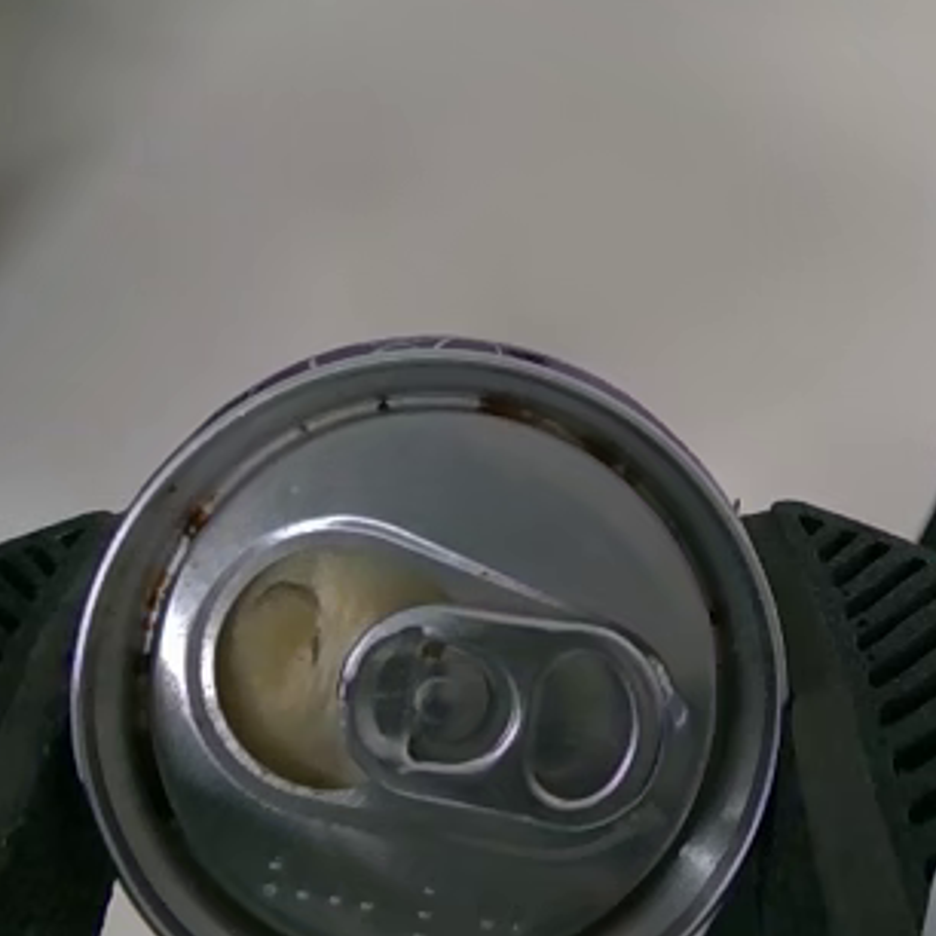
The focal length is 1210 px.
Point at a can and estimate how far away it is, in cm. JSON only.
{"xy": [426, 677], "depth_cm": 9.3}
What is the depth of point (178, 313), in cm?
37.3
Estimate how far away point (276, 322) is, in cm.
37.3
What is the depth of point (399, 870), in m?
0.093
